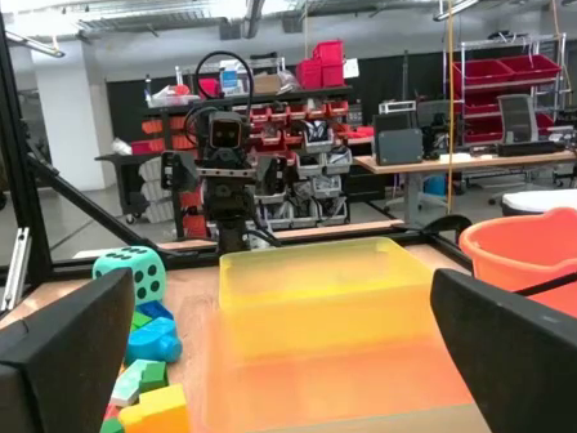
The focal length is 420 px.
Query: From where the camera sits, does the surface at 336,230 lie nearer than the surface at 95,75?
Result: Yes
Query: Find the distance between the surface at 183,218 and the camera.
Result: About 2.77 m
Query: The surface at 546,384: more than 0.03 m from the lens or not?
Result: Yes
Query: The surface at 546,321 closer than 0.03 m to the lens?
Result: No
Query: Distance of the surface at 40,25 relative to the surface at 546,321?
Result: About 5.55 m
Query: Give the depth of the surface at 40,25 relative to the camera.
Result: About 4.35 m
